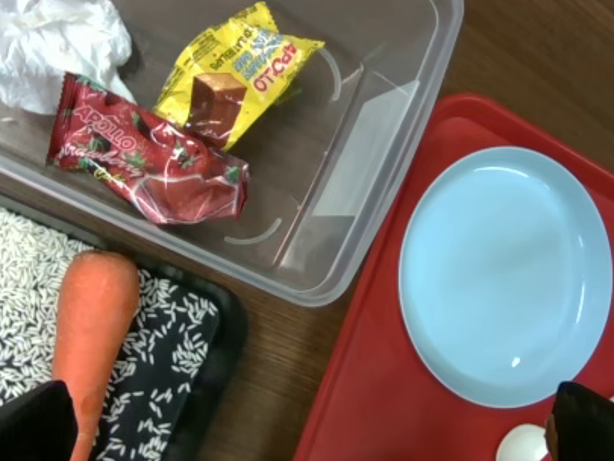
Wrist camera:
What is the distance between pixel (446,276) and pixel (285,250), measured point to point?
[A] 15.4 inches
[B] 4.7 inches
[C] 27.6 inches
[D] 8.5 inches
[B]
Give me the direct distance from pixel (508,434) to pixel (375,297).
[A] 5.8 inches
[B] 4.1 inches
[A]
Checking: how far is pixel (20,126) from my camera right now?
[A] 10.8 inches
[B] 16.9 inches
[A]
From the camera's point of view, is pixel (446,276) or pixel (87,112) farther away?
[A] pixel (87,112)
[B] pixel (446,276)
[B]
Which is closer to where the photo was taken from, pixel (582,234) or pixel (285,250)?
[A] pixel (582,234)
[B] pixel (285,250)
[B]
Tell me the distance between the camera and pixel (375,297).
[A] 8.9 inches
[B] 19.6 inches
[C] 13.2 inches
[D] 6.0 inches
[C]
distance from camera to pixel (508,434)?
[A] 9.5 inches
[B] 14.0 inches
[B]
